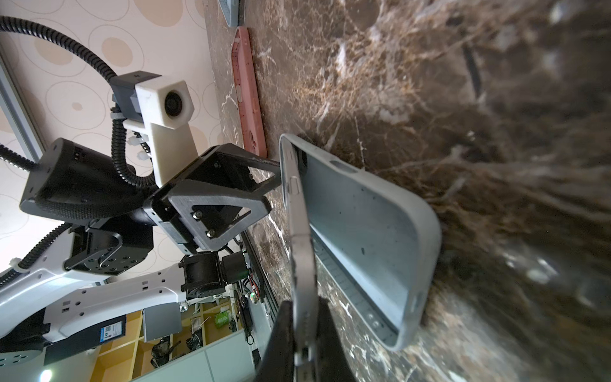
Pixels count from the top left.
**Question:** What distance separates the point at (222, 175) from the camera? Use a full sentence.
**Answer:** Seen from the camera, the point at (222, 175) lies at a depth of 22.9 centimeters.

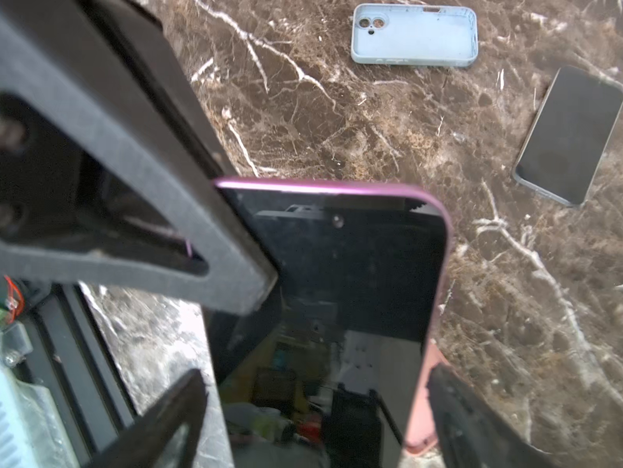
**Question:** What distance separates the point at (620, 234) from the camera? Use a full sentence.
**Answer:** Seen from the camera, the point at (620, 234) lies at a depth of 25.1 centimeters.

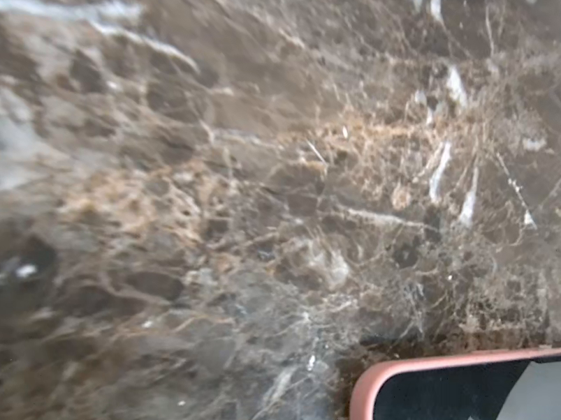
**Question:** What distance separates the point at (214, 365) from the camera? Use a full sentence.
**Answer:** Seen from the camera, the point at (214, 365) lies at a depth of 12.3 centimeters.

